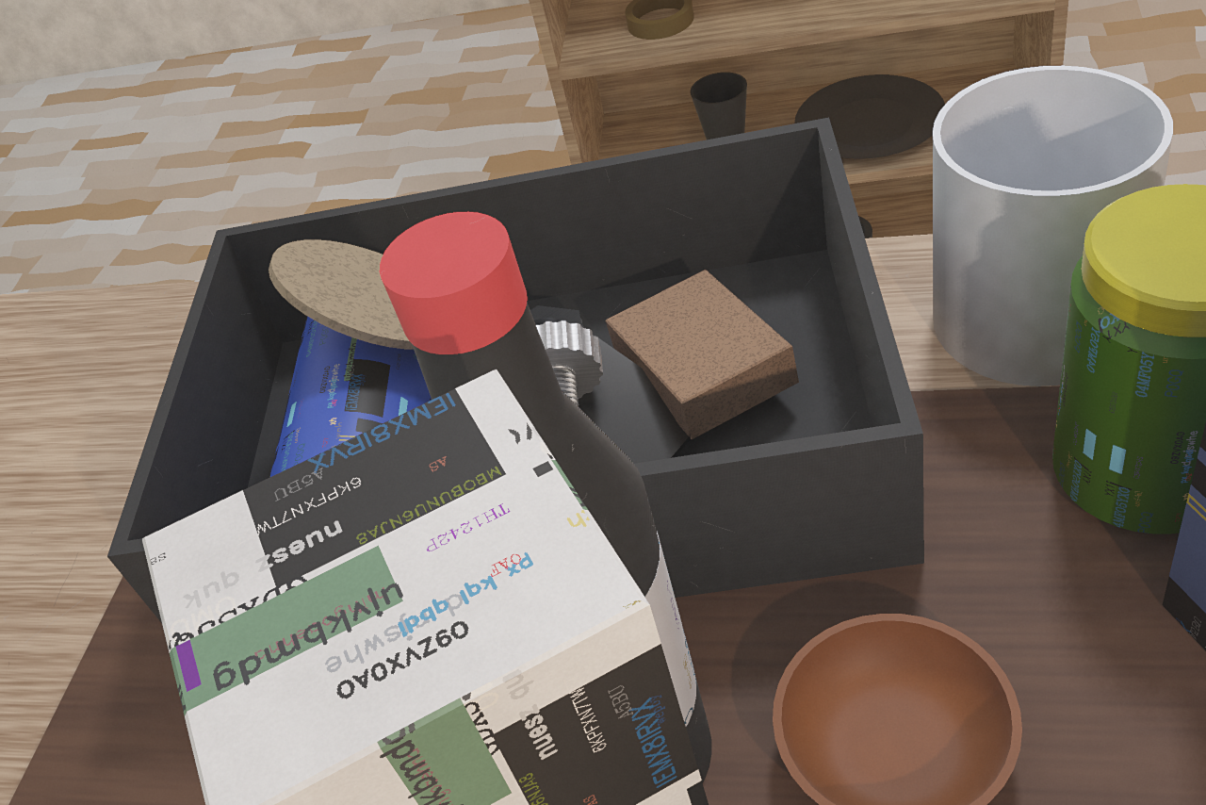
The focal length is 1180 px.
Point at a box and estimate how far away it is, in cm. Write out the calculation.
Pixel: (704, 352)
Edge pixels: (649, 379), (761, 319)
Apparent size = √((761 − 649)² + (379 − 319)²) = 127 px
True size ≈ 5.6 cm
Distance = focal length × true size ÷ apparent size = 1180 × 5.6 ÷ 127 = 52.0 cm
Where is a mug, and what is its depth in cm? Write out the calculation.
Pixel: (1026, 233)
Edge pixels: (1052, 66), (1052, 385)
Apparent size = 385 − 66 = 319 px
True size ≈ 13.4 cm
Distance = focal length × true size ÷ apparent size = 1180 × 13.4 ÷ 319 = 49.6 cm
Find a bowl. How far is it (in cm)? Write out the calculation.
Pixel: (896, 715)
Edge pixels: (774, 709), (1019, 709)
Apparent size = 1019 − 774 = 245 px
True size ≈ 8.0 cm
Distance = focal length × true size ÷ apparent size = 1180 × 8.0 ÷ 245 = 38.5 cm
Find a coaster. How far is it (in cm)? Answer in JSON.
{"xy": [338, 289], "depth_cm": 50.5}
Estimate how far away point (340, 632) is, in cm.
19.6
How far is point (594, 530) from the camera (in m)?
0.200
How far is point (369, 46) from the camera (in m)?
2.923
